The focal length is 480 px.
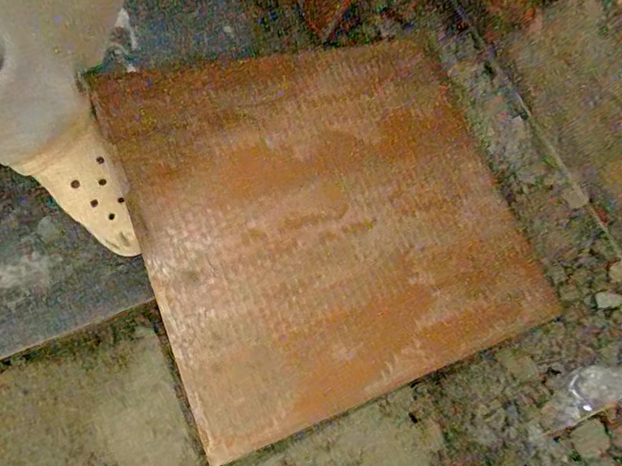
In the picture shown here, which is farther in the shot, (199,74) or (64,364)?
(199,74)

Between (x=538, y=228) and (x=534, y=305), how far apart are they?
96 millimetres

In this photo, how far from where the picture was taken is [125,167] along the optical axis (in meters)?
0.440

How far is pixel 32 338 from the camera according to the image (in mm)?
443

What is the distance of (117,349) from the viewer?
17.69 inches

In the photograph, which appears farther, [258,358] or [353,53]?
[353,53]

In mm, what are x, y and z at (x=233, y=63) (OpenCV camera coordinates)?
(-89, -190, 543)

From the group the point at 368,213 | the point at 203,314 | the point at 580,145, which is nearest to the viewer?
the point at 203,314

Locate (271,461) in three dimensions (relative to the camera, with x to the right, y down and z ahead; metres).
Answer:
(-0.037, 0.207, 0.423)

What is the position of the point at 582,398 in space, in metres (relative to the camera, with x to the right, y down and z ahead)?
(0.278, 0.171, 0.506)

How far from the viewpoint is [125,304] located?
0.463m

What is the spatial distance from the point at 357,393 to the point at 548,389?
22.8cm

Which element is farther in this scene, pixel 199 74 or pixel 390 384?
pixel 199 74

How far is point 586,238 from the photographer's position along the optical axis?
0.563m

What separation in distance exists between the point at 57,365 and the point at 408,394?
33.9cm

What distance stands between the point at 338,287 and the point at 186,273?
14.7cm

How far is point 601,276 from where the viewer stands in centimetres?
55.1

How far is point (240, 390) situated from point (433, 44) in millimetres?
510

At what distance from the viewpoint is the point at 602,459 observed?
1.611ft

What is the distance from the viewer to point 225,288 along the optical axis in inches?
16.61

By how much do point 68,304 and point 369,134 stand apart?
366 millimetres

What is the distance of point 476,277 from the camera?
0.519m

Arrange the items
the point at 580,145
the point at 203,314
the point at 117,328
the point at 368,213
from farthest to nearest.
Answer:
the point at 580,145
the point at 368,213
the point at 117,328
the point at 203,314
